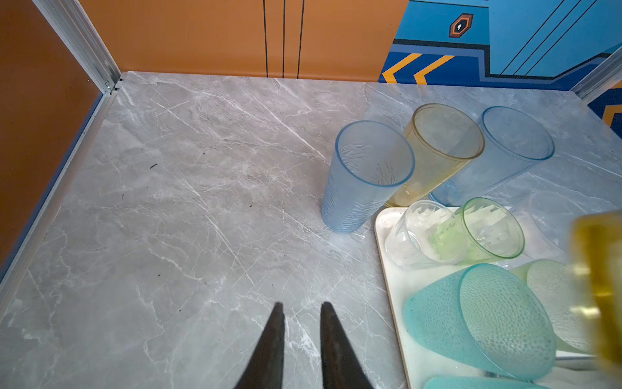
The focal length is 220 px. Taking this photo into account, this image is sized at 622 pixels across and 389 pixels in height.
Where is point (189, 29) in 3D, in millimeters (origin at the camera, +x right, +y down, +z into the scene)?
(-225, -296, 431)

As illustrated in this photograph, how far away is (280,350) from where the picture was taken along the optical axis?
7.4 centimetres

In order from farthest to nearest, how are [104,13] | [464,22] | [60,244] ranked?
1. [464,22]
2. [104,13]
3. [60,244]

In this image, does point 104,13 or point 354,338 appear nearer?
point 354,338

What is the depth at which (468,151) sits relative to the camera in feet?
0.847

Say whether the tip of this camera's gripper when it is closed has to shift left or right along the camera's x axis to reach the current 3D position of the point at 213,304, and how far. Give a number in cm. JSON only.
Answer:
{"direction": "left", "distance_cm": 10.9}

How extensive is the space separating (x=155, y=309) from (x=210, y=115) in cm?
31.1

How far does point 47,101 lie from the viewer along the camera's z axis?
1.182 feet

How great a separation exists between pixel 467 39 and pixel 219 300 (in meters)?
0.682

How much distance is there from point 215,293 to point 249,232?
0.083 m

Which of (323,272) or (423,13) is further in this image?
(423,13)

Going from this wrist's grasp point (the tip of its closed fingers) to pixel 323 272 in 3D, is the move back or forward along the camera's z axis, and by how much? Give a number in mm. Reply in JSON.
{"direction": "forward", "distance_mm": 204}

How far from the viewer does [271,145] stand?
39.7 centimetres

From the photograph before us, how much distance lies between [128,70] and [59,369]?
20.23 inches

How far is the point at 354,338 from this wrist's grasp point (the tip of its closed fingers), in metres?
0.216

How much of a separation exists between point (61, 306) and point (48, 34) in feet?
1.350

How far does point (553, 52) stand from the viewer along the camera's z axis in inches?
20.85

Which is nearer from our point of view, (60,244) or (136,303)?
(136,303)

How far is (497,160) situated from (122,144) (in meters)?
0.548

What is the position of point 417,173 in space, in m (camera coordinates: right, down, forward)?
(0.141, -0.019, 0.271)

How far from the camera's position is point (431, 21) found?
1.481ft

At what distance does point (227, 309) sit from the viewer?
267 millimetres

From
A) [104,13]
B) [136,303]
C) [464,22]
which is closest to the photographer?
[136,303]

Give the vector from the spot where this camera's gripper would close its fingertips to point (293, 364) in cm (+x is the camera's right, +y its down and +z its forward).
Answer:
(-1.1, 13.3, 15.3)

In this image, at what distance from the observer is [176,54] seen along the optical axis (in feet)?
1.528

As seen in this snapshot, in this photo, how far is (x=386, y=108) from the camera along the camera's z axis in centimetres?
47.8

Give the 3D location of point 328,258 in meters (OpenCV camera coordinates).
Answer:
(0.035, 0.089, 0.309)
